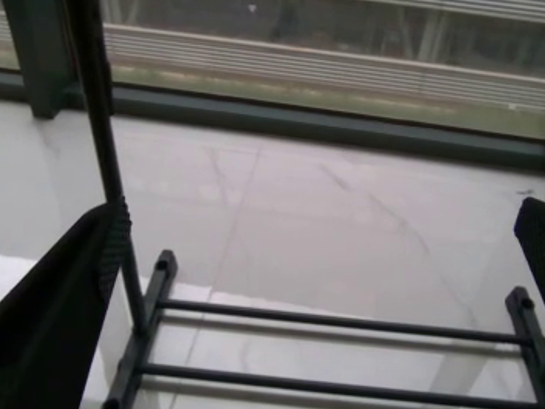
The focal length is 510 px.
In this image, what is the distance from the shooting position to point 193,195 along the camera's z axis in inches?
46.65

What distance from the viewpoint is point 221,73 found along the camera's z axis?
4.733 feet

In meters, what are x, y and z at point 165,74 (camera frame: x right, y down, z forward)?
(-0.310, -0.372, 1.467)

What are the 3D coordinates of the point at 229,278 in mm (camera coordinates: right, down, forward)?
(-88, 149, 999)

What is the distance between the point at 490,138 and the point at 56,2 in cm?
120.6

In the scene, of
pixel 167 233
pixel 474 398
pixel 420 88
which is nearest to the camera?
pixel 474 398

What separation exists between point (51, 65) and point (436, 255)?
3.599 ft

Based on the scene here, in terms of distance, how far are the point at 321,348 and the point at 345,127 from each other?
678 mm

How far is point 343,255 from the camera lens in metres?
1.07

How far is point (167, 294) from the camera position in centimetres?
94.1

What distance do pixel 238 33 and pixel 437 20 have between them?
515 millimetres

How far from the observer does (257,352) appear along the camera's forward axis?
872 millimetres

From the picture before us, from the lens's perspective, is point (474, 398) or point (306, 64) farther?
point (306, 64)

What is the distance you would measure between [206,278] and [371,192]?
478 millimetres

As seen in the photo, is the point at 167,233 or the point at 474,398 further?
the point at 167,233

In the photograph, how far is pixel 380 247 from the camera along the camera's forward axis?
3.587 ft

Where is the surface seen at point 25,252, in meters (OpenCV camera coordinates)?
(-0.497, 0.097, 1.005)

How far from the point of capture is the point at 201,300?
95.4 cm

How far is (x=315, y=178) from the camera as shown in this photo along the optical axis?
4.153 ft

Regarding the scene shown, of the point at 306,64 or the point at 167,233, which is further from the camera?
the point at 306,64

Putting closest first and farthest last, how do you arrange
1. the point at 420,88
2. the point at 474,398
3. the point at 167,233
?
the point at 474,398 < the point at 167,233 < the point at 420,88

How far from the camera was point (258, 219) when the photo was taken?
1.13 metres

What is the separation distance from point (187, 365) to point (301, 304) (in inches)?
9.66
